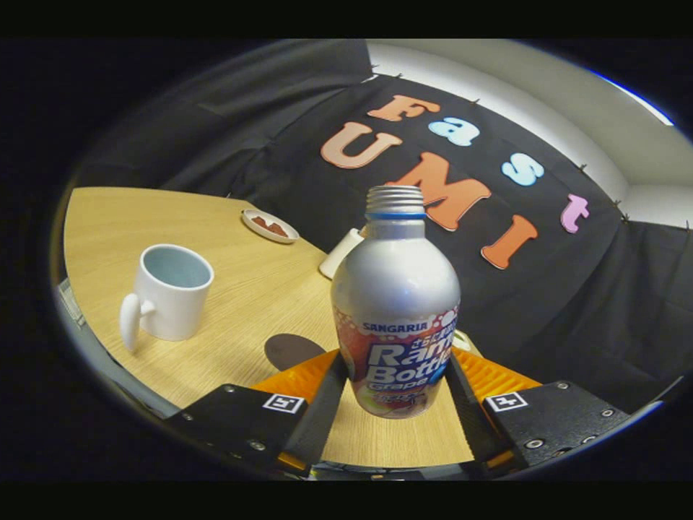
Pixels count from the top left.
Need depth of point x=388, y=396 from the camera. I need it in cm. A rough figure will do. 11cm.
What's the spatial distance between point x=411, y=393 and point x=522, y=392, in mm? 66mm.
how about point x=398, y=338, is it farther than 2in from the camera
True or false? True.
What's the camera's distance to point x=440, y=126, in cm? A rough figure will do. 81cm.
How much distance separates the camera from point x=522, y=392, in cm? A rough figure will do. 6cm.
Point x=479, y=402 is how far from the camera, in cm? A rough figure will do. 7cm.
